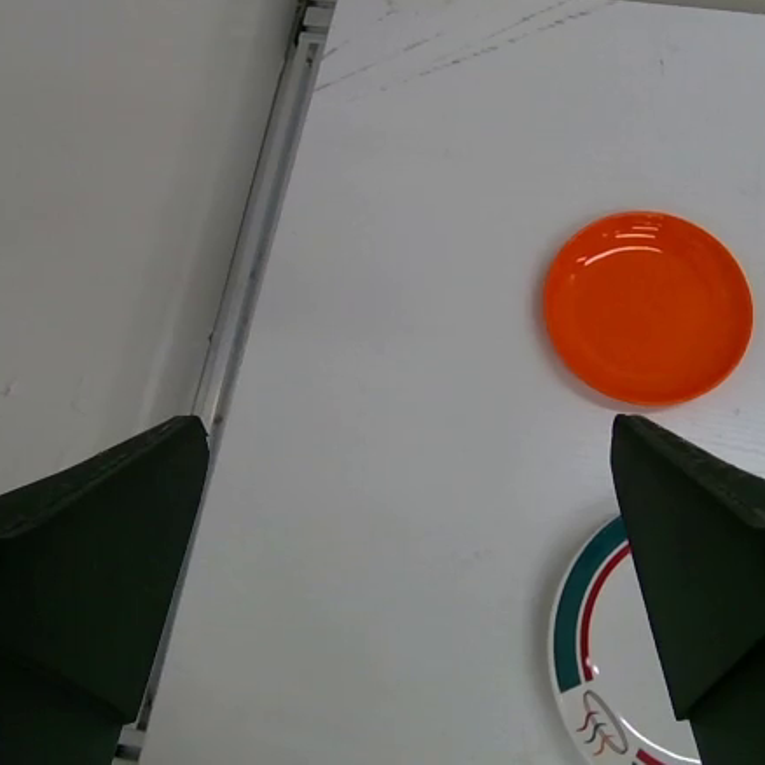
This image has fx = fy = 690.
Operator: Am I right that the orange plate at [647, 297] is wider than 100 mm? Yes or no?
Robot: yes
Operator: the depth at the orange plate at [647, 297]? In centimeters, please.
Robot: It's roughly 51.2 cm from the lens.
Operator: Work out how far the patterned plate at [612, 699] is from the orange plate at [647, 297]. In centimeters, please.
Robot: roughly 27.9 cm
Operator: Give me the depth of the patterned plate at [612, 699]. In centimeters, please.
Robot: Looks like 43.4 cm.
